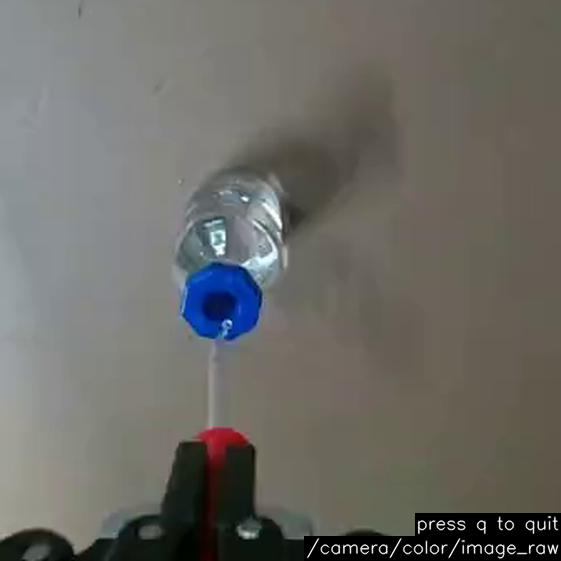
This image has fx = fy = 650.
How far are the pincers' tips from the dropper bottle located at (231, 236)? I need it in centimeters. around 16.8cm
